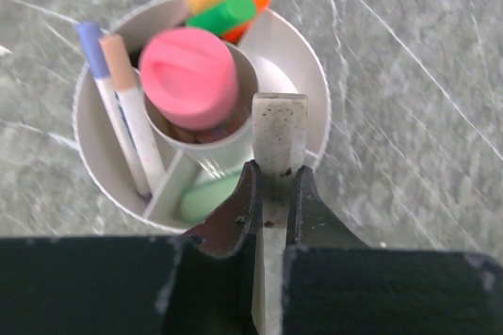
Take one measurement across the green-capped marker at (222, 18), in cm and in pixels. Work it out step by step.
Physical size ≈ 1.4 cm
Edge pixels: (216, 5), (228, 29)
Size in the image = √((228 - 216)² + (29 - 5)²) = 27 px
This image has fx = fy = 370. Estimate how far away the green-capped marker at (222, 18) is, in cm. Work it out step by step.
Depth = focal length × physical size / size in the image = 370 × 1.4 / 27 = 19.2 cm
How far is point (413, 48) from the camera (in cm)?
35.4
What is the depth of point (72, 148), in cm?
29.2
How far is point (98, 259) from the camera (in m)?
0.033
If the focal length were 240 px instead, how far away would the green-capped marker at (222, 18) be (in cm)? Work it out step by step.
Depth = focal length × physical size / size in the image = 240 × 1.4 / 27 = 12.4 cm
